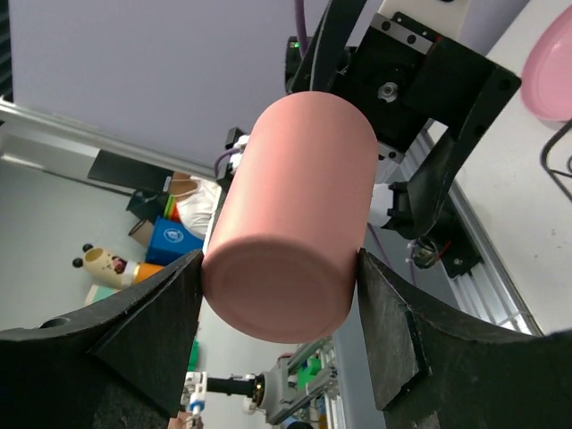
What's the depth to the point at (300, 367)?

Its depth is about 105.8 cm.

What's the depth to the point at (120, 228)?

Its depth is about 282.7 cm.

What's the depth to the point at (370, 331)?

Its depth is about 11.8 cm.

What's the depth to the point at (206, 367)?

Its depth is about 218.4 cm.

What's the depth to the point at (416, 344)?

Its depth is about 7.4 cm.

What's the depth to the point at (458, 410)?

Its depth is about 6.1 cm.

